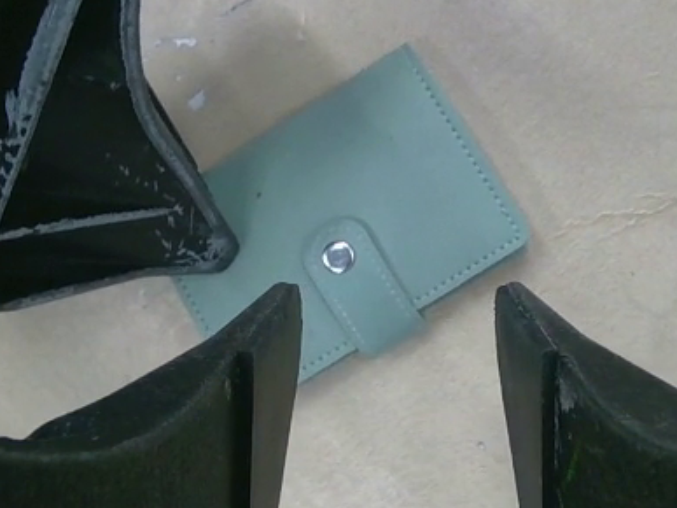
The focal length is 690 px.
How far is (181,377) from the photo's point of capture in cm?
9.6

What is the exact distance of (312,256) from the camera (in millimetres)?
215

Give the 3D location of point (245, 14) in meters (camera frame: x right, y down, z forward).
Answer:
(-0.032, -0.084, 0.242)

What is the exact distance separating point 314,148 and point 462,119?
5.1 cm

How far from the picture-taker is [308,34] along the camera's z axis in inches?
9.34

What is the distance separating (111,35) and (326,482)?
6.27 inches

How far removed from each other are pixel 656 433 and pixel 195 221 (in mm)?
155

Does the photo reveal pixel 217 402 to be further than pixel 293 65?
No

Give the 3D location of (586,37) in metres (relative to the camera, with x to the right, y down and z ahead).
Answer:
(0.082, -0.072, 0.218)

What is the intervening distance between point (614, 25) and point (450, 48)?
0.06m

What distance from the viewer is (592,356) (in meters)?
0.10

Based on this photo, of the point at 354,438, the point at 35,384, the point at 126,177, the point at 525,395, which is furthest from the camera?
the point at 35,384

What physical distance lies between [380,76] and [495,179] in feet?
0.16

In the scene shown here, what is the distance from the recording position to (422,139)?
212mm

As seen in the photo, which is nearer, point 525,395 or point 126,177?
point 525,395

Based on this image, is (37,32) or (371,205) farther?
(371,205)

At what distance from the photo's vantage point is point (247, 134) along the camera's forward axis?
242mm

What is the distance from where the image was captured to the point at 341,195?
0.22m

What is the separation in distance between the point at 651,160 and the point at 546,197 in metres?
0.04

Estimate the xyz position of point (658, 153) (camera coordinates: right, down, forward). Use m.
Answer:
(0.104, -0.033, 0.213)

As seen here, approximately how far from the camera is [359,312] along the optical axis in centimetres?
21.1

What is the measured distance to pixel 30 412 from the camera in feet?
0.85

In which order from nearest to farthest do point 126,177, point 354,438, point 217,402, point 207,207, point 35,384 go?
point 217,402, point 126,177, point 207,207, point 354,438, point 35,384
